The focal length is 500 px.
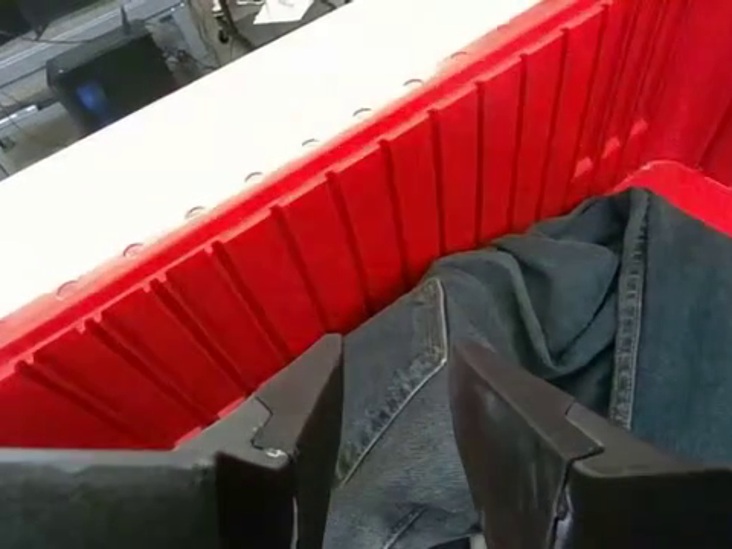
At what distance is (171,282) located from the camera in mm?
228

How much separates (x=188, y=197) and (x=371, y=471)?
39.6 centimetres

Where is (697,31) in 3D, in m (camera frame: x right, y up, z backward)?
(0.237, 0.174, -0.363)

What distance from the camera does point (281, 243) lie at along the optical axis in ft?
0.833

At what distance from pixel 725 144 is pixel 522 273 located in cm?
22.2

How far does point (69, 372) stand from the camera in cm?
22.3

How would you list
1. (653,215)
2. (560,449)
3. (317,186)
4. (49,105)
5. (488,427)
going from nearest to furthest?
1. (560,449)
2. (488,427)
3. (317,186)
4. (653,215)
5. (49,105)

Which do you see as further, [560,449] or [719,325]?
[719,325]

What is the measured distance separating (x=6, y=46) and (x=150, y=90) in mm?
625

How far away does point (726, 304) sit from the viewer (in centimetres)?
32.7

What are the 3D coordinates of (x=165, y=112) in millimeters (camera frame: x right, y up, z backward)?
(-277, 224, -667)

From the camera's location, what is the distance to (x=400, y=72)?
24.04 inches

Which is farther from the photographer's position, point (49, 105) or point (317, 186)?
point (49, 105)

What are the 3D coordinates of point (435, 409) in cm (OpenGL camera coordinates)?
(3.4, -6.7, -24.7)

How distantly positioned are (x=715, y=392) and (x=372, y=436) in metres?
0.205

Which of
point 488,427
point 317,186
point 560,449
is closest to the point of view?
point 560,449

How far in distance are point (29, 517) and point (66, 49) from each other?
91.74 inches

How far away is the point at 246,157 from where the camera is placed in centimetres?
55.9

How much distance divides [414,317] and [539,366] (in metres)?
0.103

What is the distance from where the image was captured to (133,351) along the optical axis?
23.8 cm

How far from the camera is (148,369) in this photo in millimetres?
252

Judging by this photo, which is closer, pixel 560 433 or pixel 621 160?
pixel 560 433

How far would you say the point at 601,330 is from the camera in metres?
0.330
